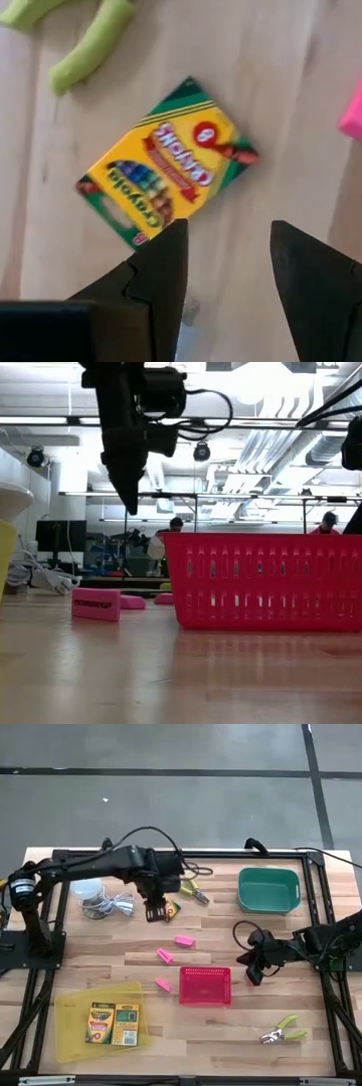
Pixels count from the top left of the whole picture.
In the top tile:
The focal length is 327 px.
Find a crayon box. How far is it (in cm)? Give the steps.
Position in the image: (169, 174)
Edges: (106, 221), (225, 116)
Size in the image = √((225 - 106)² + (221 - 116)²) = 159 px
Real size ≈ 11.3 cm
Depth = focal length × real size / size in the image = 327 × 11.3 / 159 = 23.2 cm
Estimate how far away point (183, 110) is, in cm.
21.7
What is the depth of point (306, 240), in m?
0.087
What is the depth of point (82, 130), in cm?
23.2
